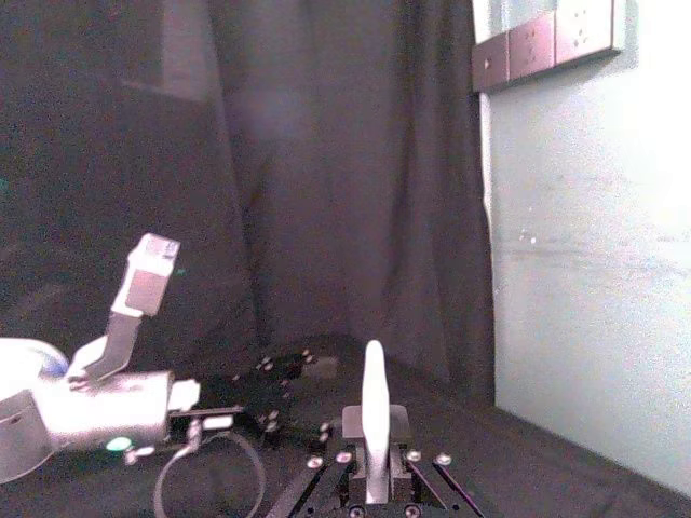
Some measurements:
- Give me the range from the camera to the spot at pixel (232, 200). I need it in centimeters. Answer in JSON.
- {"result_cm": 78.2}
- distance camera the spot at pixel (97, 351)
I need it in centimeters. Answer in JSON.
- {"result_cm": 31.5}
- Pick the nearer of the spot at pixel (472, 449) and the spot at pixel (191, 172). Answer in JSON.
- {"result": "spot at pixel (472, 449)"}
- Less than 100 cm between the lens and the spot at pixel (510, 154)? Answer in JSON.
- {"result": true}
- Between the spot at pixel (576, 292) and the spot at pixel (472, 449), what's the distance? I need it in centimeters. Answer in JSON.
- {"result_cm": 42.3}
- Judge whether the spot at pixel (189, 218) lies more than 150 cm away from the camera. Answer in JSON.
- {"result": false}
